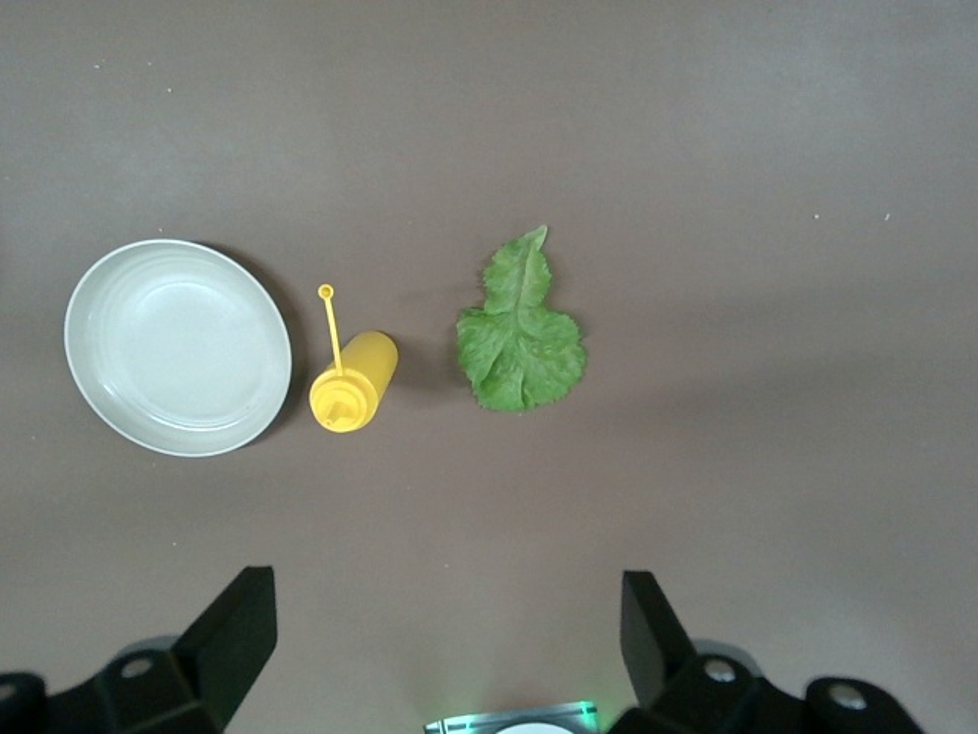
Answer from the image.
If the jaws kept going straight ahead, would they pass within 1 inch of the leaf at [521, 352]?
no
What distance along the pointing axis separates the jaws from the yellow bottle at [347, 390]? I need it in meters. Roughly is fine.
0.25 meters
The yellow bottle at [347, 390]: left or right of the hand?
left
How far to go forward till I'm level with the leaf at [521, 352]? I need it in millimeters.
378 millimeters
